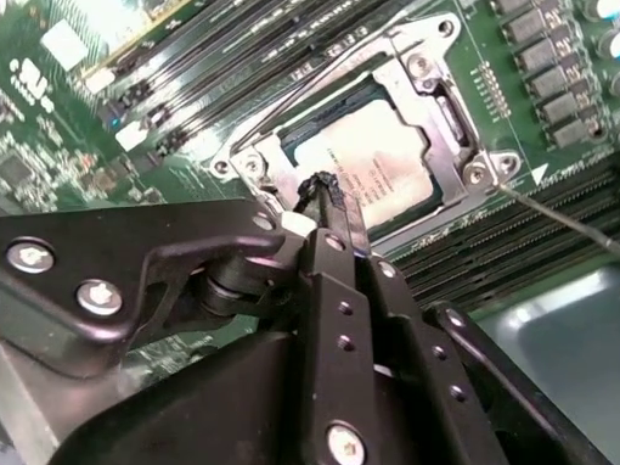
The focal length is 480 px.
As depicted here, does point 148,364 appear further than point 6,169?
Yes

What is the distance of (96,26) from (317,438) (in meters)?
0.164

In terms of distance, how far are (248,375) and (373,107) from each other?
0.393ft

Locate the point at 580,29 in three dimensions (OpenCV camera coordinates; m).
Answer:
(0.091, -0.068, 0.165)

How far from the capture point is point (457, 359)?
9.9cm

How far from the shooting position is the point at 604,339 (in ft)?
0.603

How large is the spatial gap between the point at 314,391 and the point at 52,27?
166mm

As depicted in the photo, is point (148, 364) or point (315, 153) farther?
point (148, 364)

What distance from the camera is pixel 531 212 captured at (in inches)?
7.60

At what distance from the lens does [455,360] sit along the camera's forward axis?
0.098 metres

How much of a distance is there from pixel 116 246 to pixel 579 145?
17.2cm

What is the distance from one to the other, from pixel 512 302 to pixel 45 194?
0.207 metres

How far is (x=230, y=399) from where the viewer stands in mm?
72

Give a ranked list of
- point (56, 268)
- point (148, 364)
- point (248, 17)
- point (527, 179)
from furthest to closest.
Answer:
1. point (148, 364)
2. point (527, 179)
3. point (248, 17)
4. point (56, 268)

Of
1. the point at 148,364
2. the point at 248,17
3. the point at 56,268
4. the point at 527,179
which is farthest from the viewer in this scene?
the point at 148,364

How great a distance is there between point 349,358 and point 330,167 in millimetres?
110

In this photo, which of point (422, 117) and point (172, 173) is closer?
point (422, 117)

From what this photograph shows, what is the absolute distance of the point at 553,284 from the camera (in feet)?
0.690

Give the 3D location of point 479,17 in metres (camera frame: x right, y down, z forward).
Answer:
(0.057, -0.072, 0.164)

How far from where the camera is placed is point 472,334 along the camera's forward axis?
120 mm

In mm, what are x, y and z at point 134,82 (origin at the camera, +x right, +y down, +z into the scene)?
(-62, -53, 168)

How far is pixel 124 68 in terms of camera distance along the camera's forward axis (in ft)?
0.540

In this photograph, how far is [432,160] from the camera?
179 mm
